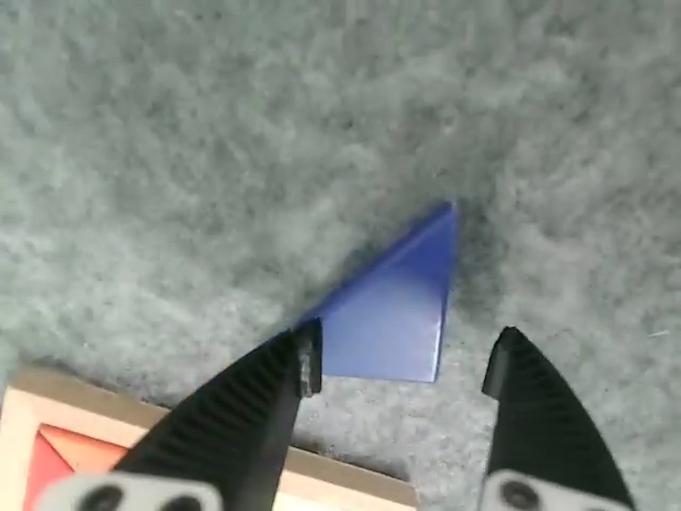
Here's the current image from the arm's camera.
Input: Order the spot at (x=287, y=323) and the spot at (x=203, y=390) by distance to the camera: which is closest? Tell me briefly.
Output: the spot at (x=203, y=390)
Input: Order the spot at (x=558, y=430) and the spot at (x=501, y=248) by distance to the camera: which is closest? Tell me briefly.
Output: the spot at (x=558, y=430)
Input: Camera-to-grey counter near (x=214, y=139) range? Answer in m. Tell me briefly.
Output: Maybe 0.107 metres.
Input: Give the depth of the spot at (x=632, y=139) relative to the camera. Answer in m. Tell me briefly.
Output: 0.101 metres, roughly.
